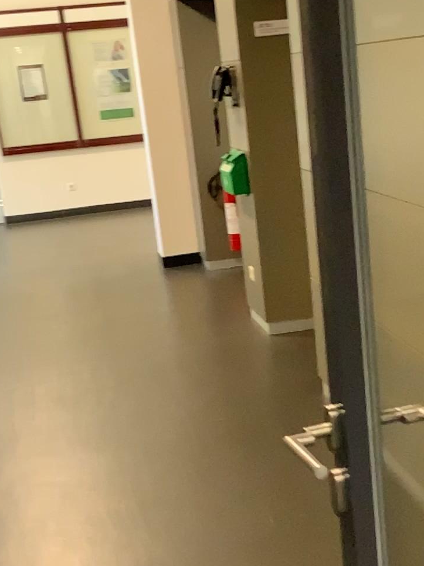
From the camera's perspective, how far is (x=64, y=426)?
14.5ft

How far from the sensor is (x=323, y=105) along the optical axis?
1.23 m

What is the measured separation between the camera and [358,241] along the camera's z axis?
1.27 meters

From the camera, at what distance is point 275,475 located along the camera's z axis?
366 centimetres

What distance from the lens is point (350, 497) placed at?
1343mm

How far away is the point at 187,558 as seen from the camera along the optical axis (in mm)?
3092

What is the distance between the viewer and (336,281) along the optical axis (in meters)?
1.27
